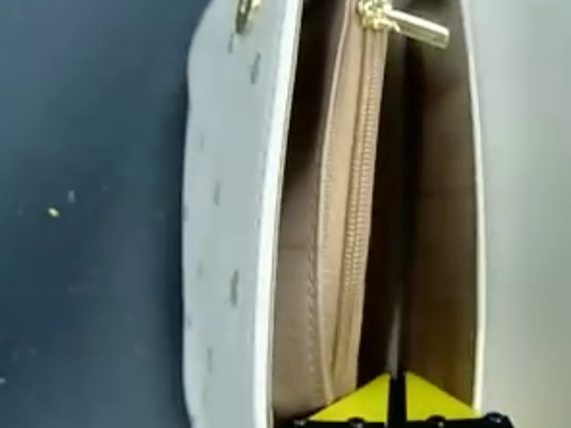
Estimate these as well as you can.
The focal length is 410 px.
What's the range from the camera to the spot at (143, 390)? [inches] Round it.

Roughly 7 inches.

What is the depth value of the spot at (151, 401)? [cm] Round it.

Depth: 17 centimetres.

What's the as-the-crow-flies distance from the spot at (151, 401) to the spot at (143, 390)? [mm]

Approximately 6 millimetres.

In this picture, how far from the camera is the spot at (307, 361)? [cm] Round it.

9 centimetres.

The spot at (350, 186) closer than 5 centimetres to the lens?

No

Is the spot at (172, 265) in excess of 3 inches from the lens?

Yes

